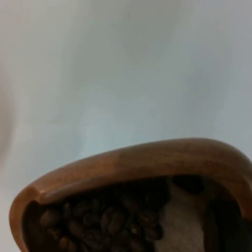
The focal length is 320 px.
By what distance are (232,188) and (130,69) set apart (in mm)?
241

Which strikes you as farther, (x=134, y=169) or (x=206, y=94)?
(x=206, y=94)

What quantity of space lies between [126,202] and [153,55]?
23.1 cm

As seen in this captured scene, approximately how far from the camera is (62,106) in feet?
1.08

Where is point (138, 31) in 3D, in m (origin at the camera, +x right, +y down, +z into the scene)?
(0.013, -0.094, 0.325)

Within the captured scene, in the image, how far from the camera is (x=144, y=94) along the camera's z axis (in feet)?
1.08

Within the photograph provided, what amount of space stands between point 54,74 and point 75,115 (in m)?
0.05

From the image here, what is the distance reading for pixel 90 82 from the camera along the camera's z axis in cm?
32.7

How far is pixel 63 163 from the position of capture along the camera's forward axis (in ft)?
1.09

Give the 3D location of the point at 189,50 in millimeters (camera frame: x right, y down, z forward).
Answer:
(64, -77, 328)

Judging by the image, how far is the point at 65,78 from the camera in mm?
326

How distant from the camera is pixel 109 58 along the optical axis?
32.6cm

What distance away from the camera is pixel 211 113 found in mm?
333

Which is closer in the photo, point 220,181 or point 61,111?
point 220,181

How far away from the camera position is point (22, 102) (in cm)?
32.7

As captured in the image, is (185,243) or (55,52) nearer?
(185,243)

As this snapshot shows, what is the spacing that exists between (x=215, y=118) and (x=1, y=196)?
23.7cm
